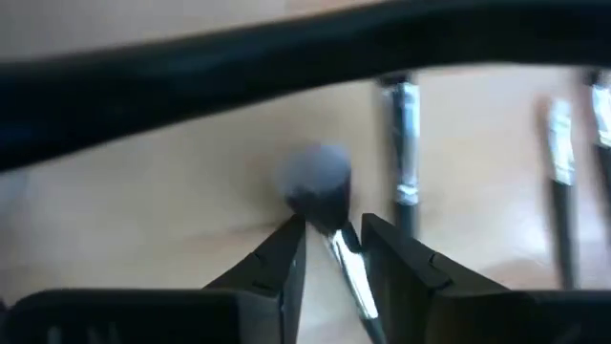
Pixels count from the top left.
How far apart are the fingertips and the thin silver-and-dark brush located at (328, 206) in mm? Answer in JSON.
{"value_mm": 13}
